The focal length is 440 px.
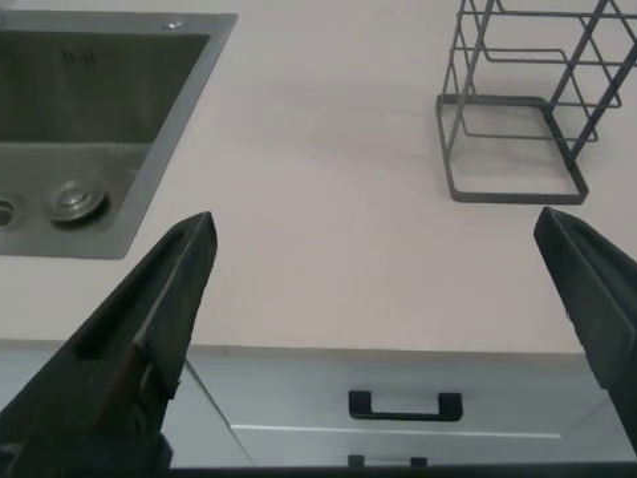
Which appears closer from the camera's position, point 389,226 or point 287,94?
point 389,226

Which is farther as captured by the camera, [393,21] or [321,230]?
[393,21]

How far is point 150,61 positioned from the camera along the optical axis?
0.55 m

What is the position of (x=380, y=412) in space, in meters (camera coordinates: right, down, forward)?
(0.057, 0.157, 0.385)

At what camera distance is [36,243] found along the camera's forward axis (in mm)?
313

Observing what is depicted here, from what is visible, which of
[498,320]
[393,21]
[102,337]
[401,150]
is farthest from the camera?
[393,21]

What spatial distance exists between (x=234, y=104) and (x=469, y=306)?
28.0 cm

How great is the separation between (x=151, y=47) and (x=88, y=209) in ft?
0.72

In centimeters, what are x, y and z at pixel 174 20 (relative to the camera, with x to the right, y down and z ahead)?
(-17.0, -26.0, 52.5)

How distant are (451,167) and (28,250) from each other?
32.3 centimetres

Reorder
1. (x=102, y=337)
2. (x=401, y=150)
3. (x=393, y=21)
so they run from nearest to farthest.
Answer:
(x=102, y=337) < (x=401, y=150) < (x=393, y=21)

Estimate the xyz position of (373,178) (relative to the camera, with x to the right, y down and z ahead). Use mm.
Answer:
(45, -49, 349)

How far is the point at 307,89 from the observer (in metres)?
0.43

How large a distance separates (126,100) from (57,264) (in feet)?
1.21

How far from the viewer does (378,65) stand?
45.5cm

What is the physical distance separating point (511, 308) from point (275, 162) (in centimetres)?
21.3

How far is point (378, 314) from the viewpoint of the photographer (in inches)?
10.76

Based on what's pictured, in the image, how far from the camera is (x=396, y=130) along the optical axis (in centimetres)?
38.6

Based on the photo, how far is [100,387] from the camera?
0.07 meters

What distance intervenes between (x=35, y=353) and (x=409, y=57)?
428 millimetres

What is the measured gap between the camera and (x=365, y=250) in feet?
1.00

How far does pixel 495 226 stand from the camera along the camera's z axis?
1.039 feet

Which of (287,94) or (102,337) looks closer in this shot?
(102,337)
